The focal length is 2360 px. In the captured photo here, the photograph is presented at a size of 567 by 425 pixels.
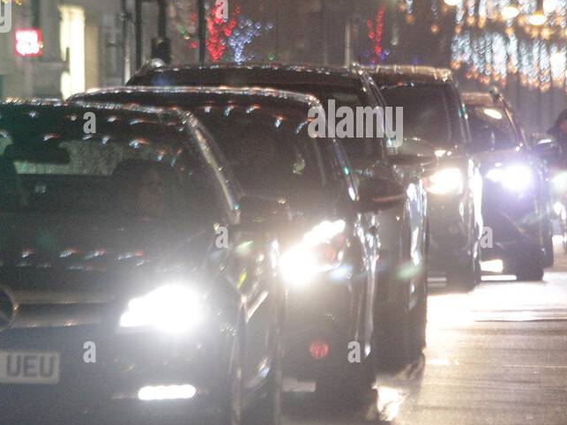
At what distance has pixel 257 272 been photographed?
987cm

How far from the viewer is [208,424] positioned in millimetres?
9062

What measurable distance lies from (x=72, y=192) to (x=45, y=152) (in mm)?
267

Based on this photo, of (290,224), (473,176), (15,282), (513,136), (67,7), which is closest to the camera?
(15,282)

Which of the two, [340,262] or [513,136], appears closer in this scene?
[340,262]

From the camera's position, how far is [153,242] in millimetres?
9211

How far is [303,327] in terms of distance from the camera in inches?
452

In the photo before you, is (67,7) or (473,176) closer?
(473,176)

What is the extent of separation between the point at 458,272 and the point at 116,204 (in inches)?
456

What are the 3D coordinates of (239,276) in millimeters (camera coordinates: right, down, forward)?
(-178, 258, 9540)

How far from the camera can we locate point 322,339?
11.6 m

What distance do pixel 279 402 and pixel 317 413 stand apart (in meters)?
1.38

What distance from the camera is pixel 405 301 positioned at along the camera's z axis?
45.9 ft

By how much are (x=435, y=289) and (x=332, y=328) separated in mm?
10205

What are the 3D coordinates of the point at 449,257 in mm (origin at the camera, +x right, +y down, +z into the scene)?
(1467, 402, 20868)

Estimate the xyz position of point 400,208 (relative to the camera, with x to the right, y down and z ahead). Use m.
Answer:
(0.71, -0.02, 14.24)

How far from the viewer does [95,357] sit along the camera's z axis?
8.84 m

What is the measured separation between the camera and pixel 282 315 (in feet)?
34.7

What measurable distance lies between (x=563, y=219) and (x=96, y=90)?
21087mm

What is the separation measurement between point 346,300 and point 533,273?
12764mm

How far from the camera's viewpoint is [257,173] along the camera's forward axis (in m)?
12.1

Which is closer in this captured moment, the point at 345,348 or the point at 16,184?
the point at 16,184

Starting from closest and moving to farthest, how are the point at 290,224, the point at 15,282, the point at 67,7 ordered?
1. the point at 15,282
2. the point at 290,224
3. the point at 67,7
